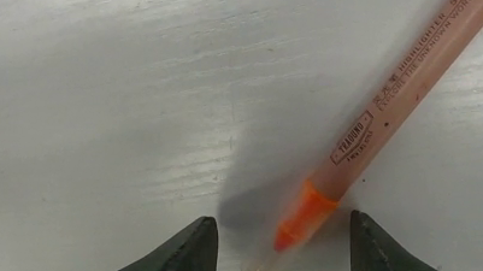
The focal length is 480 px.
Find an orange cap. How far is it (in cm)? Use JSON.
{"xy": [312, 210], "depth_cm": 14.6}
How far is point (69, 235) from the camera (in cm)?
17.1
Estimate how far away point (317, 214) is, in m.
0.15
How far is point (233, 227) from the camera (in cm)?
15.9
